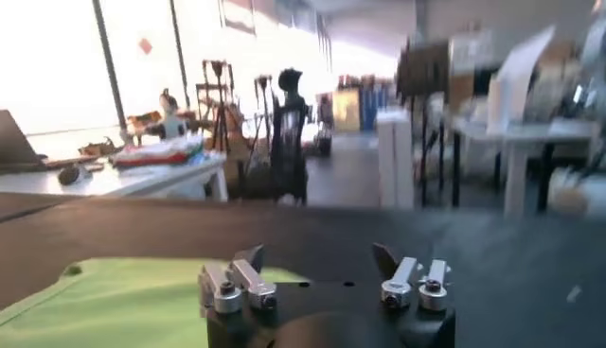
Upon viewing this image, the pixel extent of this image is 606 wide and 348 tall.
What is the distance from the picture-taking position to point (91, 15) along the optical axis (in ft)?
12.352

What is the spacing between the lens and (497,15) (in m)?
6.648

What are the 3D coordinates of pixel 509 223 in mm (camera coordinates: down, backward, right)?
(61, -427, 283)

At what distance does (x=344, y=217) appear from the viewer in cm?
49.8

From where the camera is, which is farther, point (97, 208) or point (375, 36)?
point (375, 36)

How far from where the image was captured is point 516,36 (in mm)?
6646

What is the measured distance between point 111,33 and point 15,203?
415.3 cm

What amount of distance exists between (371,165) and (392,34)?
14.512ft

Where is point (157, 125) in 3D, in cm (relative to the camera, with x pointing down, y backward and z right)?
(-50.3, -288.3, -136.3)

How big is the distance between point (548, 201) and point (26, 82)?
4.936m

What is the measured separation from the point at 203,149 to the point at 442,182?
262.0 cm

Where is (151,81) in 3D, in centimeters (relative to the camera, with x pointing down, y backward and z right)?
(-143.4, -455.7, -225.5)

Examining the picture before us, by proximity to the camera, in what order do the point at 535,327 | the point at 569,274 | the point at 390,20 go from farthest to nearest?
the point at 390,20 > the point at 569,274 > the point at 535,327

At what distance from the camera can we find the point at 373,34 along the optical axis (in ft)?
24.103

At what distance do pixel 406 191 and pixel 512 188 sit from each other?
0.459 metres

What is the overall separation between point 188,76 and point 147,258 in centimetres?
537.4

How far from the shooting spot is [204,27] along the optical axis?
213.79 inches

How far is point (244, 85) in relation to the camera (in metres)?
6.508

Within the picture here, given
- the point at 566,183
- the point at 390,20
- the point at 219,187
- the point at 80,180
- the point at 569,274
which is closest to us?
the point at 569,274

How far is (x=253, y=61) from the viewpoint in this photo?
675.0 cm

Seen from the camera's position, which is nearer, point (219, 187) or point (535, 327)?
point (535, 327)

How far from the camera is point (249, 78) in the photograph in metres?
6.631

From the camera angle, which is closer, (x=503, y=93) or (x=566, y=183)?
(x=503, y=93)
